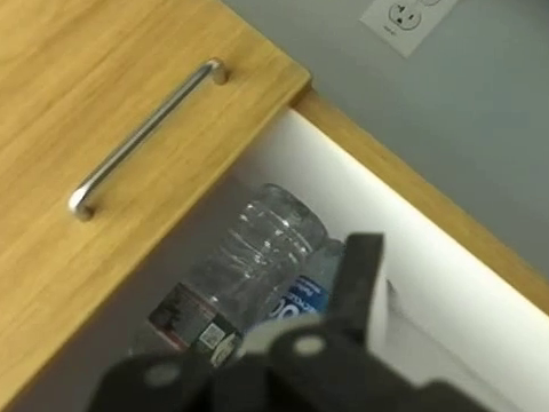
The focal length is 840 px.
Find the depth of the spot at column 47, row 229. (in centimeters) 45.6
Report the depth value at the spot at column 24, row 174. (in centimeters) 46.3
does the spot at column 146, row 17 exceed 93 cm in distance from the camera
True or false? False.
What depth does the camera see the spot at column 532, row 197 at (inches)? 32.6
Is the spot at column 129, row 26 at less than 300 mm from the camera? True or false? False.
